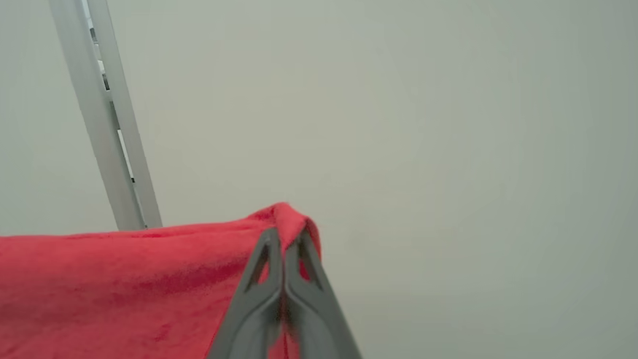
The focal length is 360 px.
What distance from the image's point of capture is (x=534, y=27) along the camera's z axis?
45.7 cm

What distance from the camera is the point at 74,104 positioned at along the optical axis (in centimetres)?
50.5

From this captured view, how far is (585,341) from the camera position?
57.9 centimetres

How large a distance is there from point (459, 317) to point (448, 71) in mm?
367

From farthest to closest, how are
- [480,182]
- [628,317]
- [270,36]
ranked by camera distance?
[628,317] > [480,182] > [270,36]

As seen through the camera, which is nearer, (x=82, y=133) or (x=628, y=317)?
(x=82, y=133)

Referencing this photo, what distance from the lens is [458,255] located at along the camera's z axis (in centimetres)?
54.5

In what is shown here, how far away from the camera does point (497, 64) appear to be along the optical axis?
47.0cm

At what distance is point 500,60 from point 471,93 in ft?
0.153

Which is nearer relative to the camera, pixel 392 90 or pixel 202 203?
pixel 392 90

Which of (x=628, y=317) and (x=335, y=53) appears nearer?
(x=335, y=53)

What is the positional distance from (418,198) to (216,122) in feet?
0.995

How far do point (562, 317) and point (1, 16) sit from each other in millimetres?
942

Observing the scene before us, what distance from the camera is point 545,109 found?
482 millimetres

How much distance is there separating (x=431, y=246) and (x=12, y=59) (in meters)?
0.683

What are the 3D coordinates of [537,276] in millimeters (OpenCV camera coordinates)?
(313, 141, 550)

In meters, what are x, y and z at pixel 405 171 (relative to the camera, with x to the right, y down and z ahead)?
(0.116, -0.009, 0.512)

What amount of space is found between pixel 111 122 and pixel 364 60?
37.2 cm

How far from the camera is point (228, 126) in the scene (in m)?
0.504

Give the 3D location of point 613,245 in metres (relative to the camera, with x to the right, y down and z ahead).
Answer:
(0.401, 0.092, 0.531)

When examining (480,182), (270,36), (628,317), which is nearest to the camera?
(270,36)

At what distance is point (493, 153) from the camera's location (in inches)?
19.70

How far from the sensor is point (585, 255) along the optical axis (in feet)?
1.760
